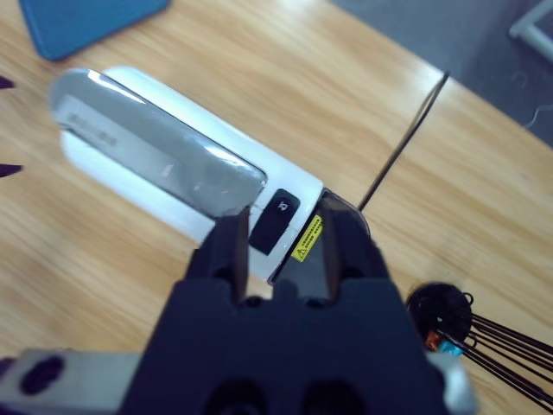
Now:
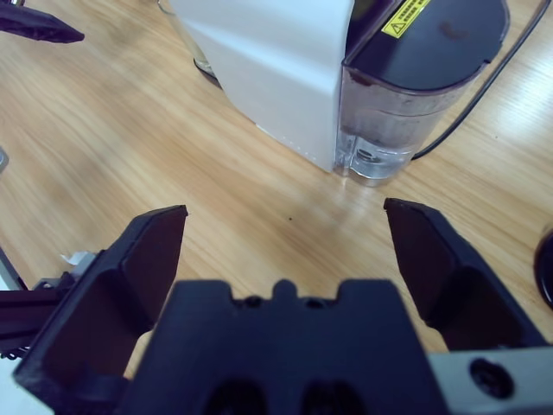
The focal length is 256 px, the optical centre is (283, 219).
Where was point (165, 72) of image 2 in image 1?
hidden
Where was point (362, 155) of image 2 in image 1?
hidden
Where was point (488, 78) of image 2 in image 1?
[379, 174]
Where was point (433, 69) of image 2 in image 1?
[322, 286]
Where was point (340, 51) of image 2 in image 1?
[264, 278]
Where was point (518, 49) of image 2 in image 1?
[403, 145]
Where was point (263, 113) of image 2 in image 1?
hidden
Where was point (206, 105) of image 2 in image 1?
hidden
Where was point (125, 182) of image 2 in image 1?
[78, 281]
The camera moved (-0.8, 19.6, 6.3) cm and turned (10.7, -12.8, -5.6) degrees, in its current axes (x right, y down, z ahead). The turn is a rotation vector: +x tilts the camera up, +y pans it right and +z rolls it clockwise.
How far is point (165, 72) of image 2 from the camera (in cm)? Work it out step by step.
Same point in image 1: hidden, so can't triangulate
Depth by eye ≈ 39.9 cm
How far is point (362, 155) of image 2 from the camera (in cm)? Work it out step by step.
Same point in image 1: hidden, so can't triangulate
Depth by eye ≈ 24.4 cm
